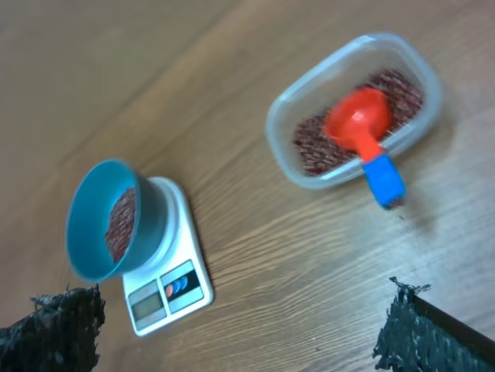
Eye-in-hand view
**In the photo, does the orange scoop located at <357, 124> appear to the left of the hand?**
Nope.

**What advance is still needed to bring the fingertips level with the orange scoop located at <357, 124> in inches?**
9.9 inches.

